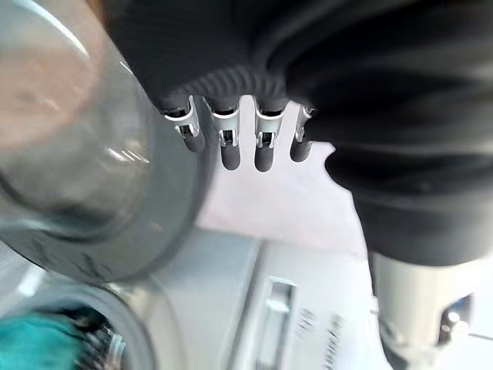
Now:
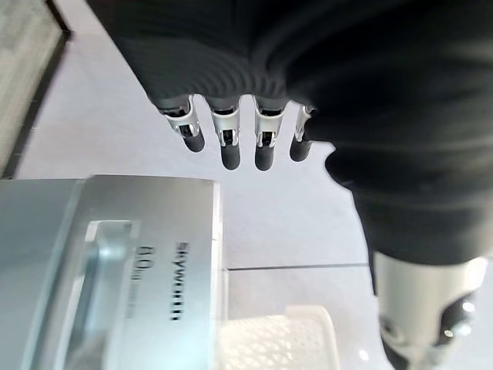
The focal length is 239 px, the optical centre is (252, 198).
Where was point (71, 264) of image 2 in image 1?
[251, 309]
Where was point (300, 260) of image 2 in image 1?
hidden
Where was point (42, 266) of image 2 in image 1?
[231, 305]
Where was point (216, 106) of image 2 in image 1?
on the gripper
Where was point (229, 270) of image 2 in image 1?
hidden
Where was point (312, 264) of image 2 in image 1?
hidden
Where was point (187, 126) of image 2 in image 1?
on the gripper
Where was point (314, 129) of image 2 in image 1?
on the gripper
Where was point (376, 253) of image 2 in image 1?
on the gripper
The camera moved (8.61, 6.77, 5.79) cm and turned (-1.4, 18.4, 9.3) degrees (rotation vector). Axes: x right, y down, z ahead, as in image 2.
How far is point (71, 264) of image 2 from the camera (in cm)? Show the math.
In image 1: (251, 309)
Lens distortion: small
Corrected for the turn = (251, 309) rotated by (1.4, -18.4, -9.3) degrees = (191, 311)
Parallax in x = 191 − 71 = 120 px
Pixels from centre = 191 − 252 = -61 px
Depth = (focal length × move right − pixels from centre × move ahead) / parallax = (239 × 8.61 − (-61) × 5.79) / 120 = (2057.79 − (-353.19)) / 120 = 2410.98 / 120 = 20.1 cm
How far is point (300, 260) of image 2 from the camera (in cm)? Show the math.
In image 1: hidden, so can't triangulate
Estimated depth ≈ 66.2 cm
